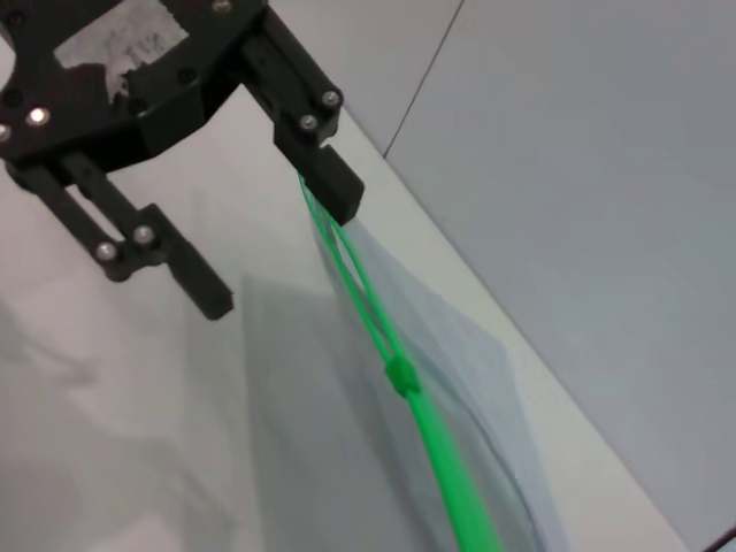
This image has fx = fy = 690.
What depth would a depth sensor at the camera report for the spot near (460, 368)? Roughly 460 mm from the viewpoint.
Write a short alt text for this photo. Black robot gripper above a pale surface with a green cord-like object
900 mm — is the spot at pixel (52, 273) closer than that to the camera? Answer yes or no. Yes.
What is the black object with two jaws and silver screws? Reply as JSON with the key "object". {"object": "robot gripper"}
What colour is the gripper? The gripper is black.
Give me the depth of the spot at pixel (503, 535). Roughly 369 mm from the viewpoint.
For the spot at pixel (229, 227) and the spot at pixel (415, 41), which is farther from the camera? the spot at pixel (415, 41)
